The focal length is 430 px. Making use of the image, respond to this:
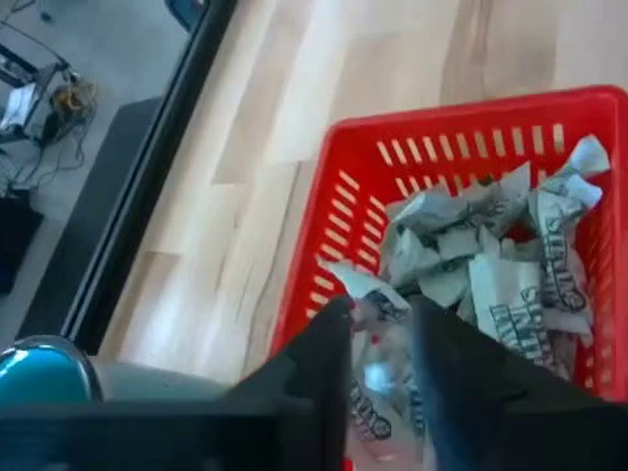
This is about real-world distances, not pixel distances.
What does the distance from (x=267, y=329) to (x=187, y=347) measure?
5.9cm

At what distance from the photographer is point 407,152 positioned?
183 mm

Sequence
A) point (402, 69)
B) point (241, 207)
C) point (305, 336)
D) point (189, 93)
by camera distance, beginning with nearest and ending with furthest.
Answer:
point (305, 336), point (402, 69), point (241, 207), point (189, 93)

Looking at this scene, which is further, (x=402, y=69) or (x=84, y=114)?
(x=84, y=114)

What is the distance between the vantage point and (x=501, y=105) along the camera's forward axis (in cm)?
14.8

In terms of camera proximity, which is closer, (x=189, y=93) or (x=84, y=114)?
(x=189, y=93)

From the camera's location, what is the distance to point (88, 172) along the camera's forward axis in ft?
7.49

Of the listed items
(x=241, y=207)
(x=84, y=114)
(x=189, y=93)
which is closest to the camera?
(x=241, y=207)

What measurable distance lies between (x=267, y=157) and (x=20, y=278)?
241.5cm

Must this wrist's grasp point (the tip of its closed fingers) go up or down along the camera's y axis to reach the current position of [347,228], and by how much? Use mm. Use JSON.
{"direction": "up", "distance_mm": 23}

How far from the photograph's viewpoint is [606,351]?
112 millimetres

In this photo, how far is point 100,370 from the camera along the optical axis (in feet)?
0.50

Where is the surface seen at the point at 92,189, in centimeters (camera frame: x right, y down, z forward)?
(-110.4, -23.2, 218.8)

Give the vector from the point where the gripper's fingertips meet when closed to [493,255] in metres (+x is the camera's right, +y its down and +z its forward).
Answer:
(0.045, -0.013, 0.035)

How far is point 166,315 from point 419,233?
18.4cm

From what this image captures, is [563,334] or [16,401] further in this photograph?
[16,401]

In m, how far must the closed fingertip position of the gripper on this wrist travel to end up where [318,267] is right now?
0.07

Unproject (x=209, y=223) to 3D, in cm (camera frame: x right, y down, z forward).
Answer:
(-7.0, -0.8, 29.3)

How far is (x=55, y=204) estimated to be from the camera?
2.33 metres

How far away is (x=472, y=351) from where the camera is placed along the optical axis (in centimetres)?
7.2

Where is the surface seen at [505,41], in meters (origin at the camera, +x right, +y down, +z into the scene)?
(0.105, -0.107, 0.226)

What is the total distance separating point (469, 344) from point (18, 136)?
3185 mm

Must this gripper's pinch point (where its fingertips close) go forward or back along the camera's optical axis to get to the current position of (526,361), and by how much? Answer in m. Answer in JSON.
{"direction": "back", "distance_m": 0.041}

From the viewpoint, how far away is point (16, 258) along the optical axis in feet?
7.38

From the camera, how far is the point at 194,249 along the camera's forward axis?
291mm

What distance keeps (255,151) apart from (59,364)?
0.587 ft

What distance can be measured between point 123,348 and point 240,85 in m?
0.21
